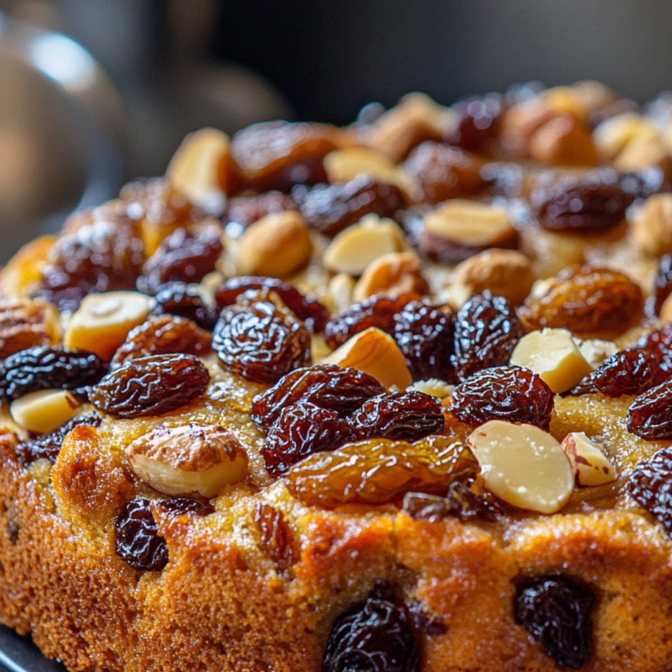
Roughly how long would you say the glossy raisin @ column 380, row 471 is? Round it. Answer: roughly 2 centimeters
